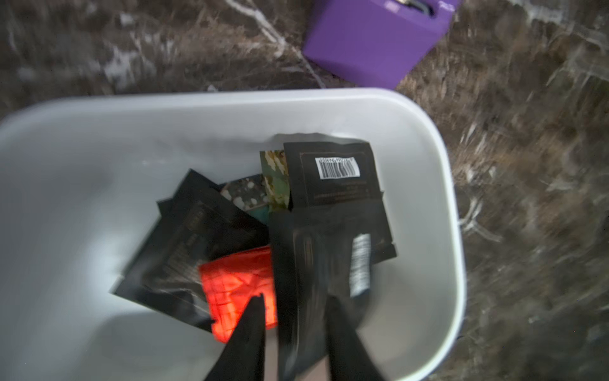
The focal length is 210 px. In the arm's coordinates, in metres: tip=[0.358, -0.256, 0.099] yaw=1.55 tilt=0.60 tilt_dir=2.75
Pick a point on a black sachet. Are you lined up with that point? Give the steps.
Black sachet: at (206, 230)
Spot straight below the gripper: (298, 304)
Gap right in the picture ≈ -0.050 m
Gap up in the picture ≈ 0.026 m
Picture right, in the arm's axes = (cos(yaw), sin(yaw)) = (cos(1.55), sin(1.55)) = (0.021, 1.000)
Picture up, in the arm's axes = (-sin(yaw), cos(yaw)) = (-1.000, 0.021)
Move = gap right · picture right + gap up · picture up = -0.050 · (0.021, 1.000) + 0.026 · (-1.000, 0.021) = (-0.027, -0.049) m
New position = tip + move = (0.358, -0.256) + (-0.027, -0.049) = (0.331, -0.305) m
Length of the move = √((-0.027)² + (-0.049)²) = 0.056 m
Lined up (within 0.02 m)? 0.056 ≥ 0.02, so no
